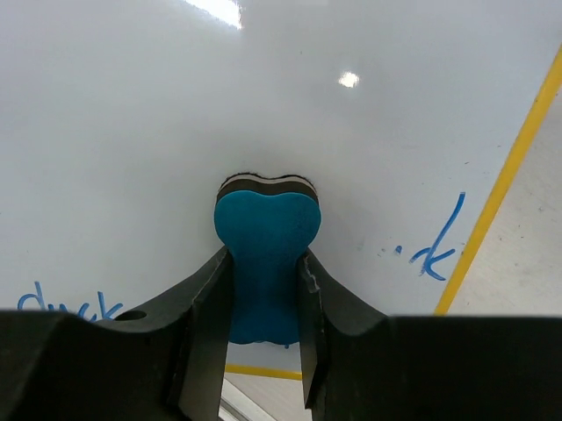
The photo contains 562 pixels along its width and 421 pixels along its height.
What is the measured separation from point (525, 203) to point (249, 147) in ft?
0.775

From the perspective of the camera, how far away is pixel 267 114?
178 millimetres

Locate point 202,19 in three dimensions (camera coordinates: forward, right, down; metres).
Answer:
(0.160, -0.037, -0.092)

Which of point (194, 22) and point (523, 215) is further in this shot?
point (523, 215)

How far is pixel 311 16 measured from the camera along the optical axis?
0.160 meters

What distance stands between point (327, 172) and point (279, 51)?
0.219 ft

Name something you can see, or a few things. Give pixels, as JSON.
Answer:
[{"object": "eraser", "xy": [268, 224]}, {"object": "board", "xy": [133, 114]}]

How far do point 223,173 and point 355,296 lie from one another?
0.393ft

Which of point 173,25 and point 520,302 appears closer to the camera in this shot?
point 173,25

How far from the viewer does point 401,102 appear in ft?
0.581

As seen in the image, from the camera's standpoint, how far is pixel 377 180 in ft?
0.634

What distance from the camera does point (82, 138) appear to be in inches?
7.18

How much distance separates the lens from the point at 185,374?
65mm

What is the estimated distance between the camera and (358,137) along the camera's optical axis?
18.4cm

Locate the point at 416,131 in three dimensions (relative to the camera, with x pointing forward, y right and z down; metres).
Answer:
(0.183, 0.072, -0.045)

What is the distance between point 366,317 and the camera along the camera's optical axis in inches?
2.95

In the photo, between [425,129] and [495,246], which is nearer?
[425,129]

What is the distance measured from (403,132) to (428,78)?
2.9 centimetres
